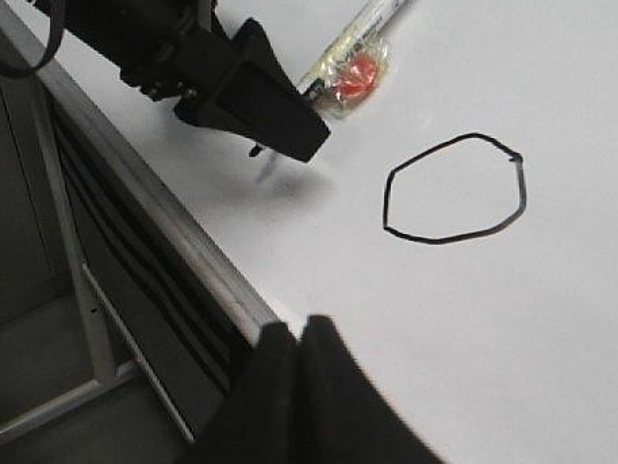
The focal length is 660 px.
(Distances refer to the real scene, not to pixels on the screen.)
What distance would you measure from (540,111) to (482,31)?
0.060m

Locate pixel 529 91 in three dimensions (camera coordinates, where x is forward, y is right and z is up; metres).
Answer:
(0.330, 0.110, 0.071)

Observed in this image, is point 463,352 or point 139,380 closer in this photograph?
point 463,352

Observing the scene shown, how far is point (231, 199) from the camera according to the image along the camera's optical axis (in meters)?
0.397

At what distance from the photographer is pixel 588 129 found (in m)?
0.311

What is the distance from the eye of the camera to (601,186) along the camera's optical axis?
30.0 cm

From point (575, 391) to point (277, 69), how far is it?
0.619 feet

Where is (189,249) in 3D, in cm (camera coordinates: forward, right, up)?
(39.5, -7.1, -1.0)

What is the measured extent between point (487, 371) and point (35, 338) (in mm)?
1214

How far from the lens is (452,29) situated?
36.3cm

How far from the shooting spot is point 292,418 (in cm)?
8.8

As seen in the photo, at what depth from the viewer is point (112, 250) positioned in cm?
72.4

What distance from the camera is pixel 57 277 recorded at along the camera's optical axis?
1.354 metres

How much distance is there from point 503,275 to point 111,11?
20.8 centimetres

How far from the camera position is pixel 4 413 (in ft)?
4.105

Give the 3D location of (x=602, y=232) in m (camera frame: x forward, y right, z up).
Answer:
(0.295, 0.129, 0.000)

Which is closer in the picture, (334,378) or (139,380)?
(334,378)

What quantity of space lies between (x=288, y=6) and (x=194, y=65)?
0.169 metres

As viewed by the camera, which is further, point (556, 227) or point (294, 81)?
point (294, 81)

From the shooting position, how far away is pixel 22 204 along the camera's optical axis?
1204 millimetres

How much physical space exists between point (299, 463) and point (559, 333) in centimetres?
22.2

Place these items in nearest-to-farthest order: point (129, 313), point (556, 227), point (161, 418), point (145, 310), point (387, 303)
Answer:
point (556, 227), point (387, 303), point (145, 310), point (129, 313), point (161, 418)

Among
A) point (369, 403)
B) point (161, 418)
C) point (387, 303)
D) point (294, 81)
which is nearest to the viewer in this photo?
point (369, 403)
